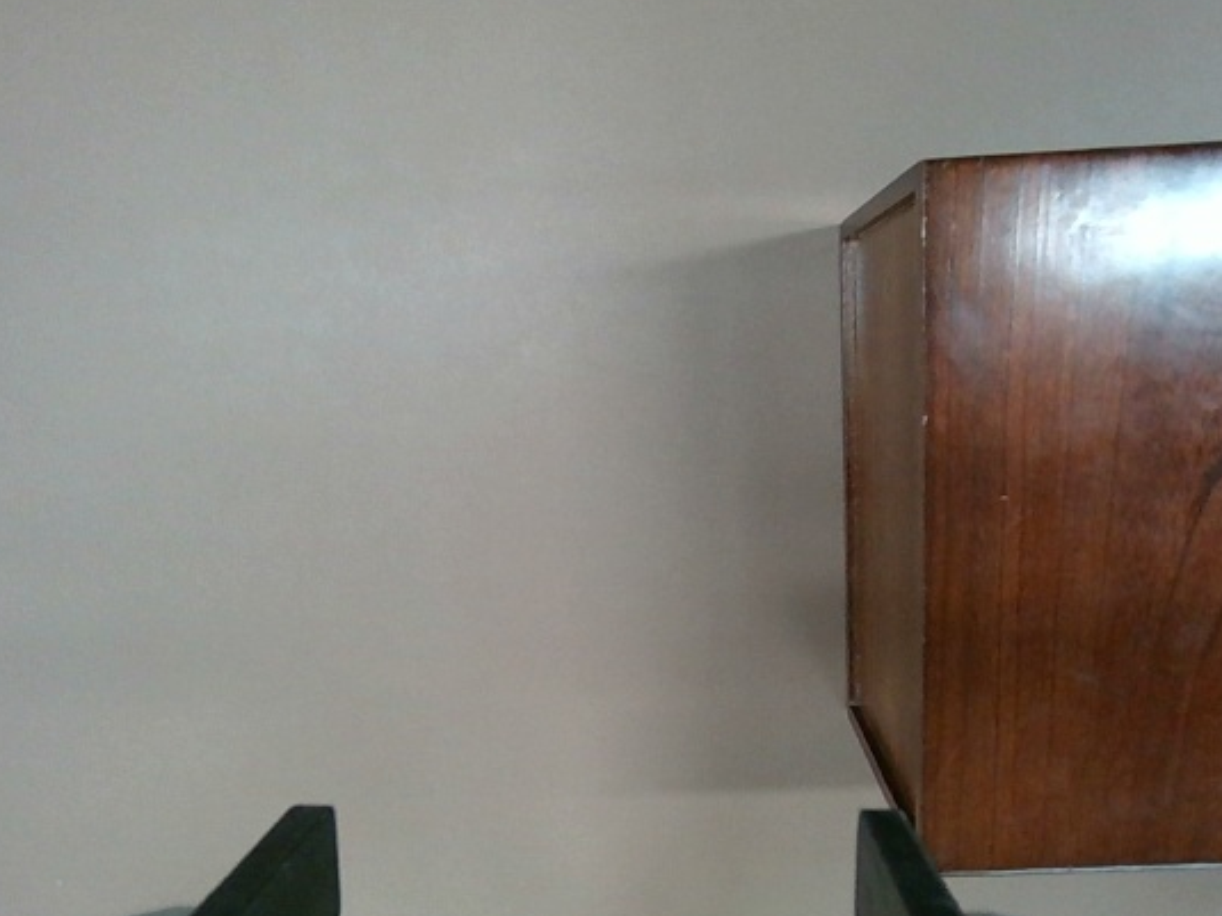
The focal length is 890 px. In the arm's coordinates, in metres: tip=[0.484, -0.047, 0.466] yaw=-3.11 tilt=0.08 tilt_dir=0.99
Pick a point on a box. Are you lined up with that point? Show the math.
Box: pixel (1124, 489)
Where the gripper would land: (667, 509)
Offset right in the image: about 0.216 m
Offset up in the image: about 0.037 m
Image right, in the arm's axes = (cos(yaw), sin(yaw)) = (cos(-3.11), sin(-3.11)) = (-1.000, -0.032)
Image up, in the arm's axes = (-sin(yaw), cos(yaw)) = (0.032, -1.000)
Move = offset right * image right + offset up * image up = 0.216 * (-1.000, -0.032) + 0.037 * (0.032, -1.000) = (-0.215, -0.044) m
Goal = tip + move = (0.484, -0.047) + (-0.215, -0.044) = (0.269, -0.091) m
Distance to move = sqrt((-0.215)^2 + (-0.044)^2) = 0.219 m
Lined up (within 0.02 m)? 0.219 >= 0.02, so no
